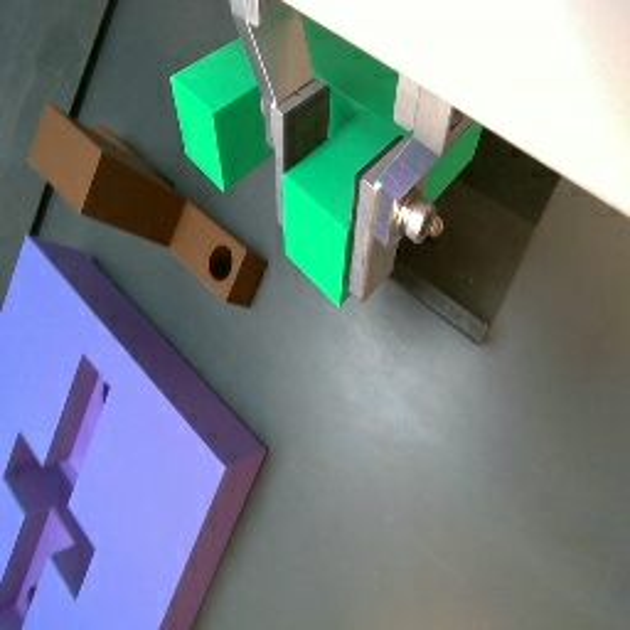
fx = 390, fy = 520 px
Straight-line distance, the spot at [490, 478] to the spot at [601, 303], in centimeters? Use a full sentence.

Measured in 3D, the distance from the spot at [490, 478] to the spot at [601, 303] is 9.2 cm.

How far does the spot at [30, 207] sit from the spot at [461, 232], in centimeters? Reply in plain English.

Straight-line distance, the spot at [461, 232] to the spot at [30, 207]: 39.8 cm.

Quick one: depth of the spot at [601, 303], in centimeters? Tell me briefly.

The depth of the spot at [601, 303] is 20.2 cm.

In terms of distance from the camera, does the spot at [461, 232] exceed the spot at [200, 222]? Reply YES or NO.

NO.

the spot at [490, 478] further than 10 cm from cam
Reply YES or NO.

YES.

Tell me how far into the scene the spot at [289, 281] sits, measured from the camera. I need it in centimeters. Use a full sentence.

Along the camera's viewing axis, the spot at [289, 281] is 27.5 cm out.

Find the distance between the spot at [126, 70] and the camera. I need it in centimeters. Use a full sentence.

In this image, the depth of the spot at [126, 70] is roughly 35.3 cm.

